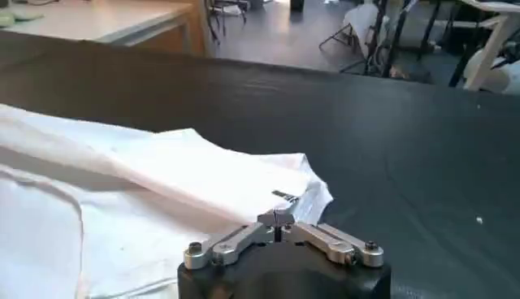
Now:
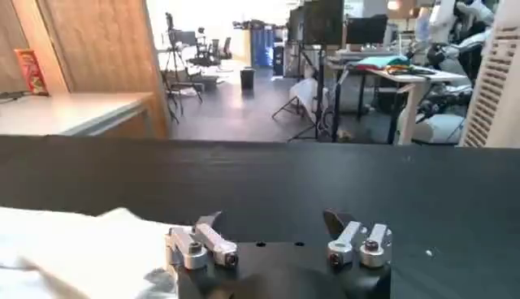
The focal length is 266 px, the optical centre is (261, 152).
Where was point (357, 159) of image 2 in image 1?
[413, 100]
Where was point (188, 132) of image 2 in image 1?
[228, 55]
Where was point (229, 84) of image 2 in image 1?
[277, 4]
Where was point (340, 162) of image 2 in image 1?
[392, 101]
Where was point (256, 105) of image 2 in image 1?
[303, 31]
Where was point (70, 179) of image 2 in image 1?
[102, 88]
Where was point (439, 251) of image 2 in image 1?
[495, 219]
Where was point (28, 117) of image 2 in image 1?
[69, 20]
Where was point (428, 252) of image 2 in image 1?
[479, 219]
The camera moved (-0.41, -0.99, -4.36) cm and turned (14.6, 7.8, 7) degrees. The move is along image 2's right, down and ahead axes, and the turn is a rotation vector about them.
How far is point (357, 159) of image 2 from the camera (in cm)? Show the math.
Same point in image 1: (413, 100)
Lens distortion: small
With the camera's turn undone = (413, 100) rotated by (-14.6, -7.8, -7) degrees = (363, 155)
Disparity in x = 363 - 357 = 6 px, too small to triangulate
Estimated depth: about 55.1 cm
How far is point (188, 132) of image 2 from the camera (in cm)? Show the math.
Same point in image 1: (228, 55)
Lens distortion: small
With the camera's turn undone = (228, 55) rotated by (-14.6, -7.8, -7) degrees = (186, 132)
Disparity in x = 186 - 188 = -2 px, too small to triangulate
Estimated depth: about 321.3 cm
